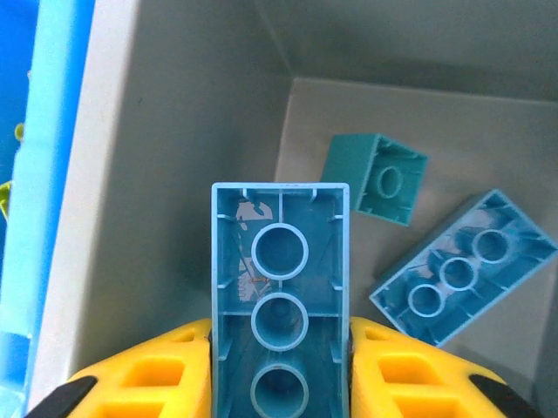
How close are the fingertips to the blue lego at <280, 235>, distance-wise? 3.0 cm
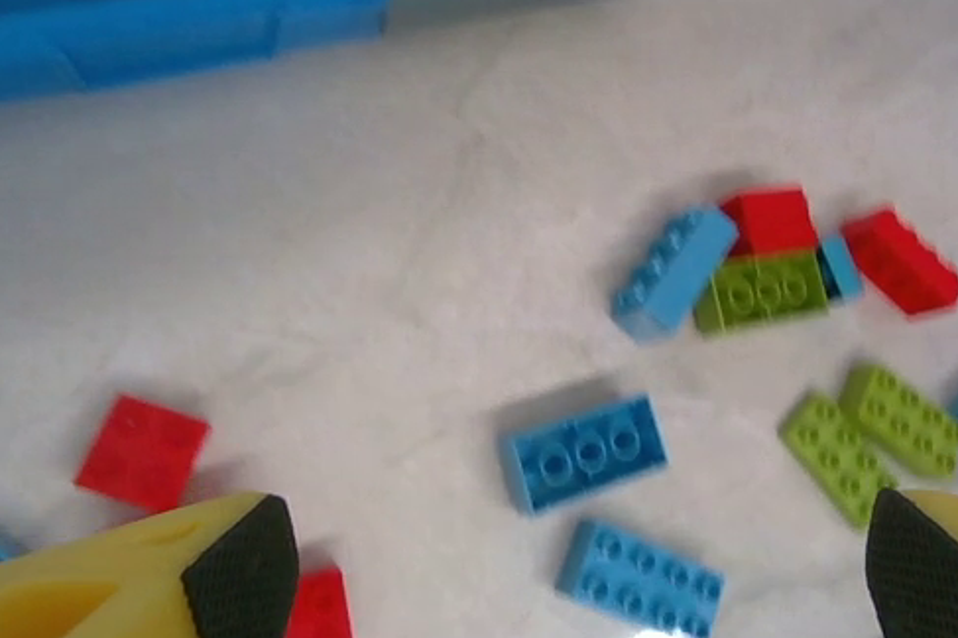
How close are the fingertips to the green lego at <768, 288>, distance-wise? 28.8 cm
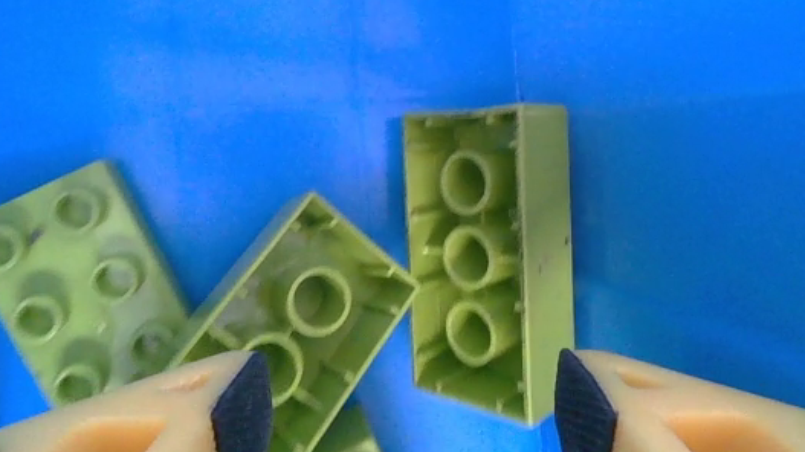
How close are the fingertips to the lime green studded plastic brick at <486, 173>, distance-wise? 4.7 cm
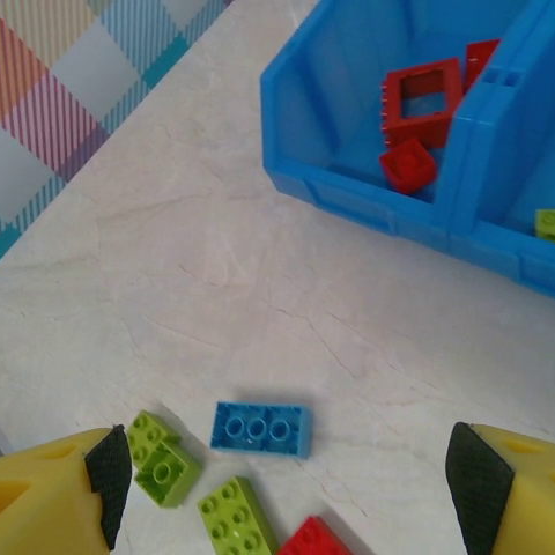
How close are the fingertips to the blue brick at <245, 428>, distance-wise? 21.8 cm
